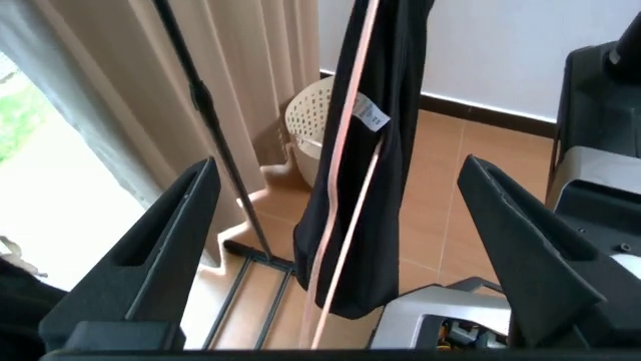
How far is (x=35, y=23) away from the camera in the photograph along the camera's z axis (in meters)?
0.447

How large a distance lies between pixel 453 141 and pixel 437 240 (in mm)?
537

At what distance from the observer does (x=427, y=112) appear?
1.697 m

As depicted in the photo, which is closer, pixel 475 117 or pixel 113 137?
pixel 113 137

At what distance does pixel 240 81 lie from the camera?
1.023 m

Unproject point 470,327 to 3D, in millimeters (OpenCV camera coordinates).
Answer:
(407, 388, 863)

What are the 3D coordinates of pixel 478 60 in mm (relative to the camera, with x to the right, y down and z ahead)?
(691, -518, 1395)

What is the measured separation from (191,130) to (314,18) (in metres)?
0.862

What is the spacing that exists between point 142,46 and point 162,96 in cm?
12.0

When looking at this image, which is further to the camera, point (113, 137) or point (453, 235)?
point (453, 235)

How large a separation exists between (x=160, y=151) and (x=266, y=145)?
561mm

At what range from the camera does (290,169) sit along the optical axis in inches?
60.97

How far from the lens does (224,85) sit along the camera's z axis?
0.925m

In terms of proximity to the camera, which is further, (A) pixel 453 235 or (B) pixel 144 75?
(A) pixel 453 235

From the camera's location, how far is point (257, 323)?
115.7 cm

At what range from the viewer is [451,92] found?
1567 millimetres

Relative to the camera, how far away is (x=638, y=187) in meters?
0.328

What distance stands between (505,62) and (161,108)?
4.384 feet

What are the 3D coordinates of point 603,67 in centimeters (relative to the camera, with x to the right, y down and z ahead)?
(37.4, -14.9, 42.4)

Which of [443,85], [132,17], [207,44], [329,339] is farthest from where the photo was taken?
[443,85]

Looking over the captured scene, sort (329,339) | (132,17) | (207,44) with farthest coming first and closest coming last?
1. (329,339)
2. (207,44)
3. (132,17)

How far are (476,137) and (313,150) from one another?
87.7 cm

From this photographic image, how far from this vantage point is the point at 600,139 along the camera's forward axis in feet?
1.226
